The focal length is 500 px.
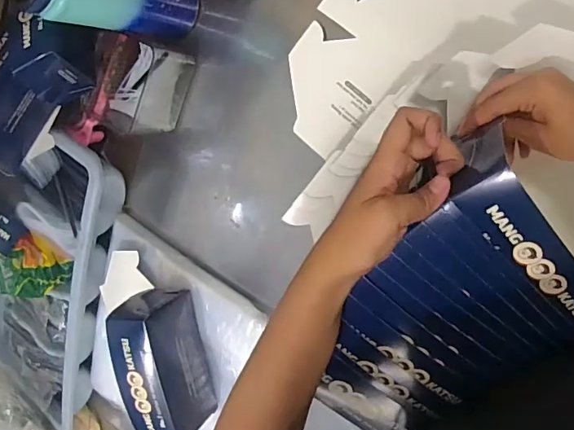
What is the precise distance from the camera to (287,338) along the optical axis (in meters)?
0.349

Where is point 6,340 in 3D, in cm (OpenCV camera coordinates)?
(-57.5, 24.0, 86.8)

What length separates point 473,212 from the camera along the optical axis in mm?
316

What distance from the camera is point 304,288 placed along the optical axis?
345mm

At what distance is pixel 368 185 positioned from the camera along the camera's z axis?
12.76 inches

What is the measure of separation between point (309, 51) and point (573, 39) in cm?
28.2

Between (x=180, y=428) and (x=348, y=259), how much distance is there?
1.250 feet

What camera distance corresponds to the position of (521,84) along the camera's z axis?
33.6 cm

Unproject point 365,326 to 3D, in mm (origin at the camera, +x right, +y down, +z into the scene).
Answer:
(59, 87, 379)

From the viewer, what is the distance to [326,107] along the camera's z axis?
527 millimetres

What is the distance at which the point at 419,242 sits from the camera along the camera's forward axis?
337 mm

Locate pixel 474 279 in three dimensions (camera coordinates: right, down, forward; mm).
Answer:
(133, 47, 339)

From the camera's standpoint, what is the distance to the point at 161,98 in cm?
60.8

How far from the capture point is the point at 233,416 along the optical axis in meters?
0.358
